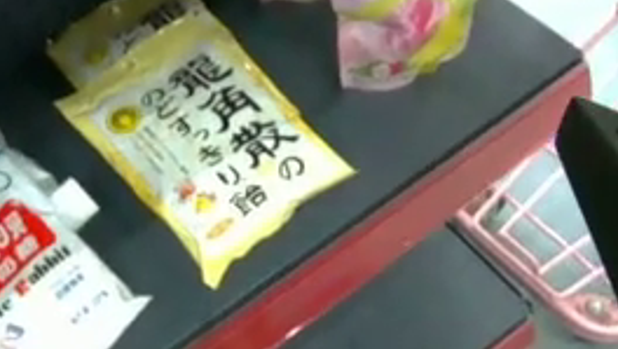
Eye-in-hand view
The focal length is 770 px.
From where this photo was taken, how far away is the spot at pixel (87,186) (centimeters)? 55.2cm.
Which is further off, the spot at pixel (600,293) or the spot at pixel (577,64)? The spot at pixel (600,293).
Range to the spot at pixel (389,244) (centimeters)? 57.5cm.
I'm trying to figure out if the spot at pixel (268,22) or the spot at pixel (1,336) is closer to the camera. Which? The spot at pixel (1,336).
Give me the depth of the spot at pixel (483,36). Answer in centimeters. 63.6cm.
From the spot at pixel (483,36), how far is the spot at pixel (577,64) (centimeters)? 7.3cm.
